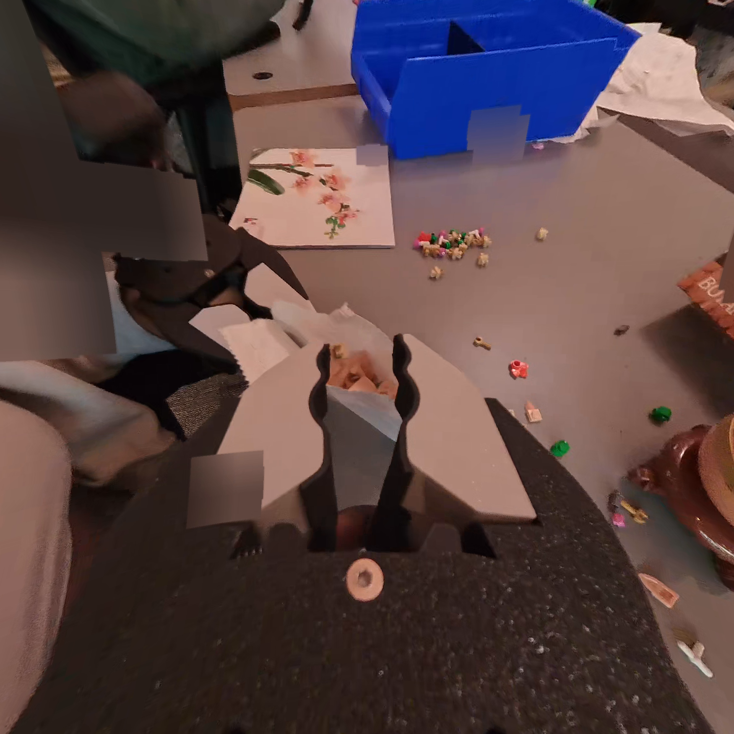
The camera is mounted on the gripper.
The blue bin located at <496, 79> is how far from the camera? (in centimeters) Somewhere near 34.6cm.
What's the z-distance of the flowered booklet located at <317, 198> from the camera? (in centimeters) Depth: 36.1cm.
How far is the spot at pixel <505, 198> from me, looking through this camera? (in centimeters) 36.5cm from the camera.
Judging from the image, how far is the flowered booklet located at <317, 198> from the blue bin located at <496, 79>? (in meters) 0.239m
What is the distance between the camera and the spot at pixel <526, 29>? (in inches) It's about 18.6in away.
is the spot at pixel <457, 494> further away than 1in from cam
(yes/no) yes
